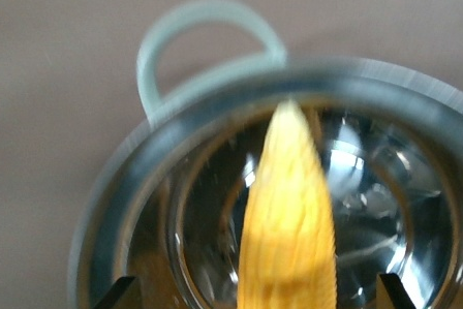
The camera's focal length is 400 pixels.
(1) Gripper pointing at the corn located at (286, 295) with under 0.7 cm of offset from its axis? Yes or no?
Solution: no
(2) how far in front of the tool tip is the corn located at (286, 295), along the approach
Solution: 1.2 cm
